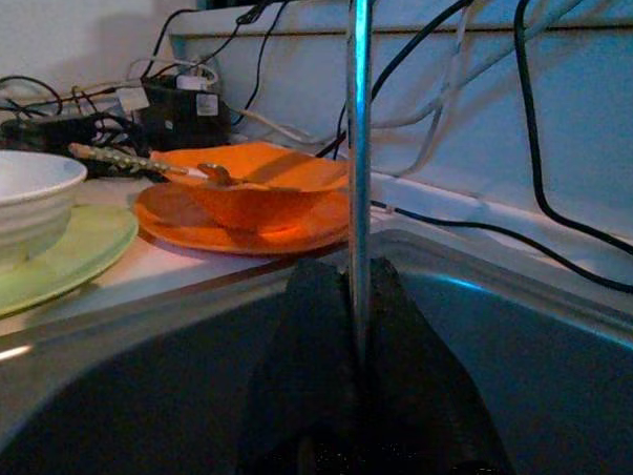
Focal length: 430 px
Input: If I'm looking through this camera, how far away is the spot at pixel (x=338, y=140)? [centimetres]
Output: 51 cm.
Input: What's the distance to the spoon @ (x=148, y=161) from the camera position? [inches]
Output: 14 in.
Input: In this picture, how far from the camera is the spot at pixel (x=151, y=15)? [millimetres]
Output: 777 mm.
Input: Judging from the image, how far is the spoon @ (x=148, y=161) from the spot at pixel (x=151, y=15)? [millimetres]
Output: 577 mm.
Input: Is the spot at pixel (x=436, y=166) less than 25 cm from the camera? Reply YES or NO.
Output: NO.
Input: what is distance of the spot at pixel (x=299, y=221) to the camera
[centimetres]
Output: 41 cm.
